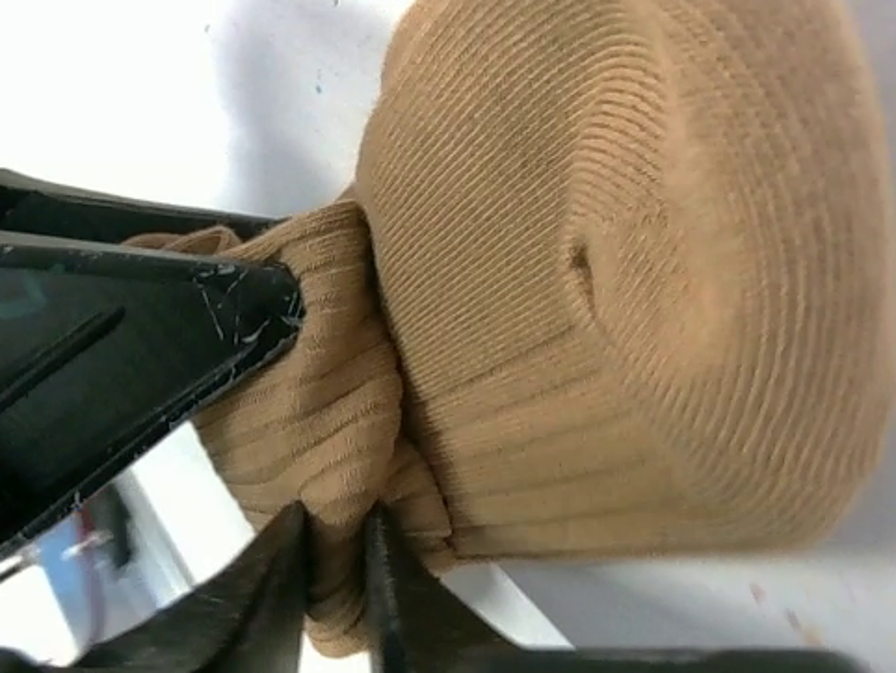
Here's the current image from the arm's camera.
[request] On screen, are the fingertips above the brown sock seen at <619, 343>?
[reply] No.
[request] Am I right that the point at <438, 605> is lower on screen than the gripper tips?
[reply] Yes.
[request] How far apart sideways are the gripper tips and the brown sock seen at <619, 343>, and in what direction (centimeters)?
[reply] Right by 3.8 centimeters.
